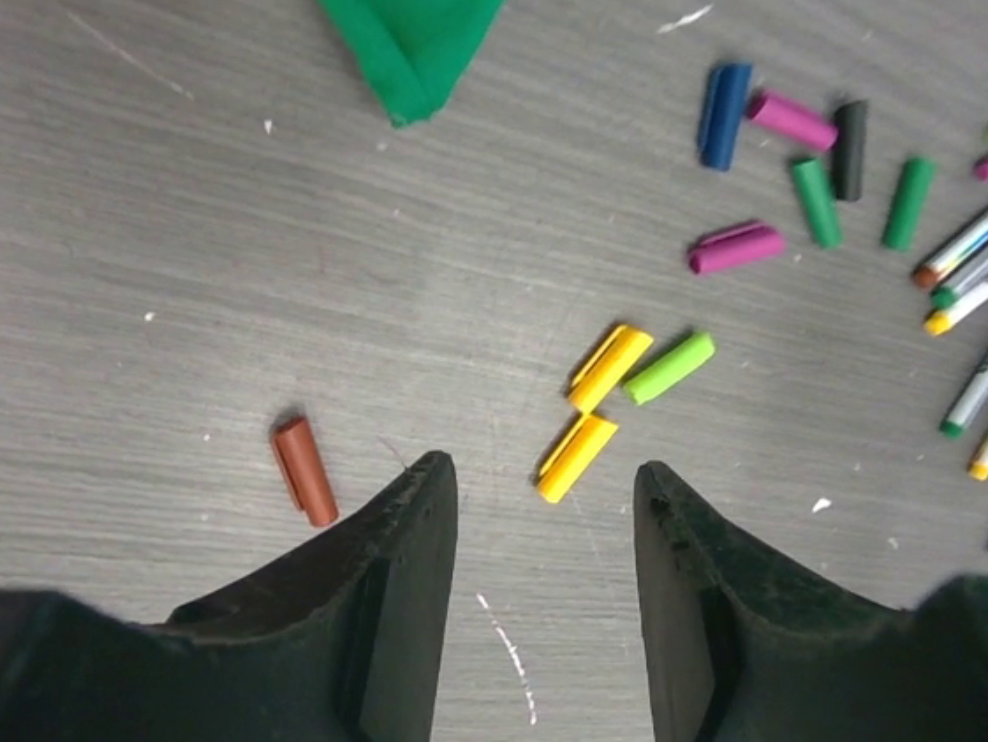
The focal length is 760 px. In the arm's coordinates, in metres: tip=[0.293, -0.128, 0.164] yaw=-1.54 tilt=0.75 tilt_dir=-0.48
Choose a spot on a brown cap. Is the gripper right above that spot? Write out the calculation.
Brown cap: at (293, 441)
Spot straight below the gripper: (382, 349)
Gap right in the image ≈ -0.034 m
Gap up in the image ≈ -0.029 m
Image right, in the arm's axes = (cos(yaw), sin(yaw)) = (cos(-1.54), sin(-1.54)) = (0.031, -1.000)
Image up, in the arm's axes = (-sin(yaw), cos(yaw)) = (1.000, 0.031)
Move = gap right * image right + gap up * image up = -0.034 * (0.031, -1.000) + (-0.029) * (1.000, 0.031) = (-0.030, 0.033) m
Goal = tip + move = (0.293, -0.128) + (-0.030, 0.033) = (0.263, -0.095) m
Length of the move = sqrt((-0.030)^2 + 0.033^2) = 0.045 m
Lined up (within 0.02 m)? 0.045 >= 0.02, so no
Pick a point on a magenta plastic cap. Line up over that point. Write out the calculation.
Magenta plastic cap: at (775, 111)
Spot straight below the gripper: (382, 349)
Gap right in the image ≈ 0.158 m
Gap up in the image ≈ 0.088 m
Image right, in the arm's axes = (cos(yaw), sin(yaw)) = (cos(-1.54), sin(-1.54)) = (0.031, -1.000)
Image up, in the arm's axes = (-sin(yaw), cos(yaw)) = (1.000, 0.031)
Move = gap right * image right + gap up * image up = 0.158 * (0.031, -1.000) + 0.088 * (1.000, 0.031) = (0.093, -0.155) m
Goal = tip + move = (0.293, -0.128) + (0.093, -0.155) = (0.386, -0.283) m
Length of the move = sqrt(0.093^2 + (-0.155)^2) = 0.181 m
Already lined up (within 0.02 m)? 0.181 >= 0.02, so no
